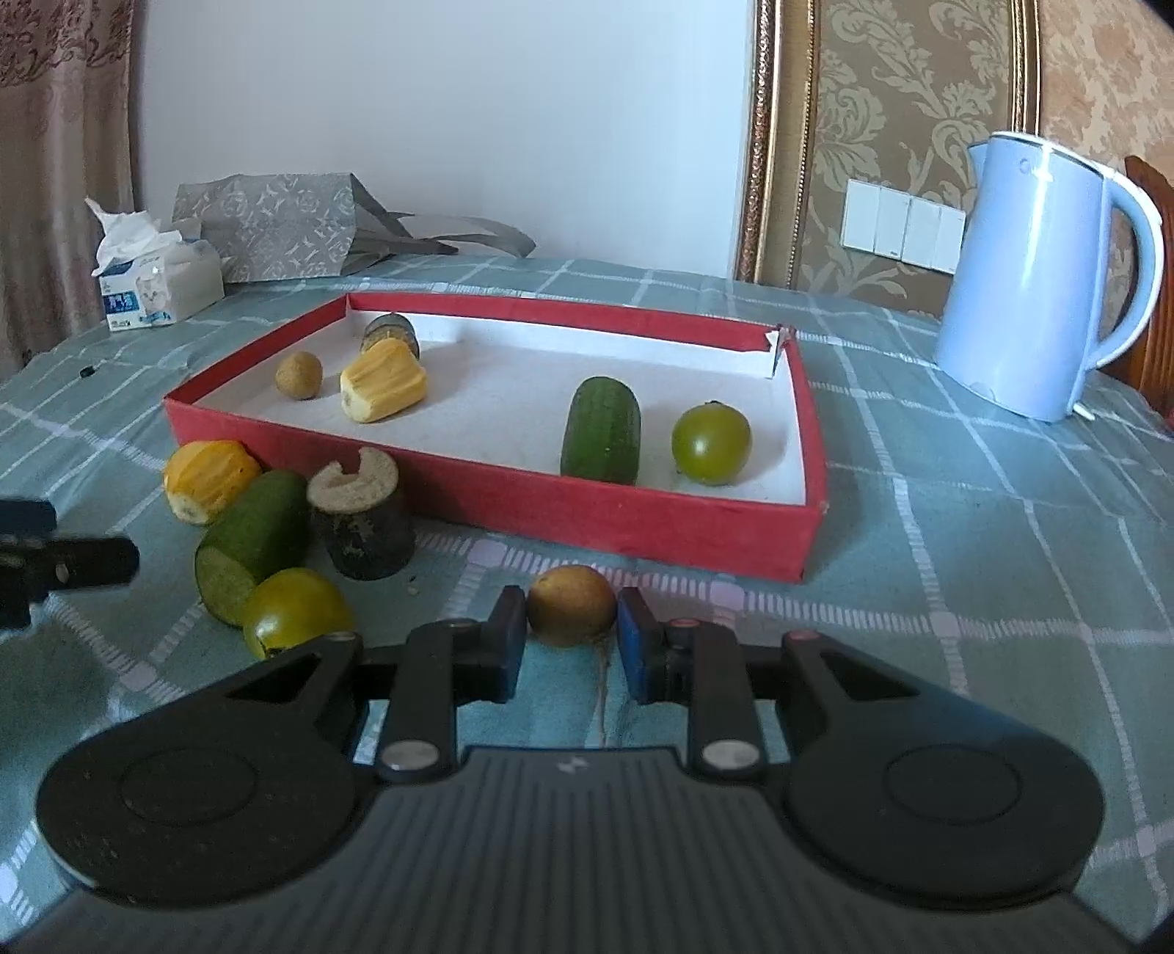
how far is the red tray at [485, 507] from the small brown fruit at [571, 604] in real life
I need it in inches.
2.8 inches
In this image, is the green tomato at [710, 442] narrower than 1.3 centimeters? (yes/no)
no
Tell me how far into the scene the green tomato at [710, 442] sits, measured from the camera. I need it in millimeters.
216 millimeters
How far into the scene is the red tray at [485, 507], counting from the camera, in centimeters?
19.9 centimeters
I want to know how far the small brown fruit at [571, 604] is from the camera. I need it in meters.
0.139 meters
